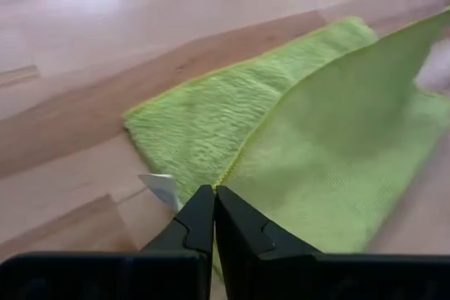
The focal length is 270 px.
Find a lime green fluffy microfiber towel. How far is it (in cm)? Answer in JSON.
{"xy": [317, 141], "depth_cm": 22.0}
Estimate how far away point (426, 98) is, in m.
0.277
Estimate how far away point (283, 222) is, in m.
0.188
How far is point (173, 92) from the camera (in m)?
0.199
